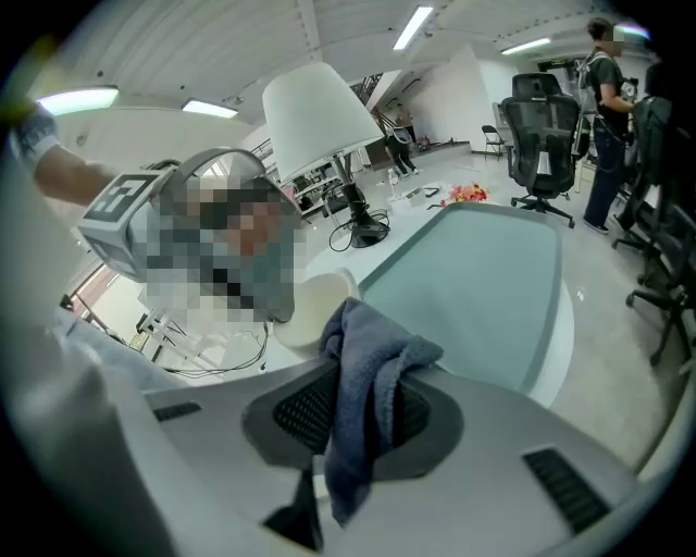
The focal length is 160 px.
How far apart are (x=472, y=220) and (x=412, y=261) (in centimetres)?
16.9

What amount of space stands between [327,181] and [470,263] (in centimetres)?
375.2

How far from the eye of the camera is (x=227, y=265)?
87mm

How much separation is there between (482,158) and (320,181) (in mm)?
3737

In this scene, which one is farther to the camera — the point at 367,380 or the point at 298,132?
the point at 298,132

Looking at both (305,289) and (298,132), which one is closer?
(305,289)

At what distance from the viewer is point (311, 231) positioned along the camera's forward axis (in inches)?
112.46

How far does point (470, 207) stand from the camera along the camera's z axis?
1.018 feet

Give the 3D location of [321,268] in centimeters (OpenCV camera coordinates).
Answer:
(-7.4, -2.0, 36.9)

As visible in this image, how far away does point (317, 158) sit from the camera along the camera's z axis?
20.4 cm

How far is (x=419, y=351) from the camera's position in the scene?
0.263ft

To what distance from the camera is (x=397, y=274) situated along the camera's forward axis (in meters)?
0.26

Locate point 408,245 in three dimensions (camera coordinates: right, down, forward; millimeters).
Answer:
(101, -59, 291)

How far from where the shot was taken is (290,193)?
110.74 inches

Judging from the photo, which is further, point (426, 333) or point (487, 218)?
point (487, 218)

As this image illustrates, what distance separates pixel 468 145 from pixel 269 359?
5.31 meters

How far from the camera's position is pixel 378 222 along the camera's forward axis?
1.198 feet

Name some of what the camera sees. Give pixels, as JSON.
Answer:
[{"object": "lamp", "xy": [322, 114]}]
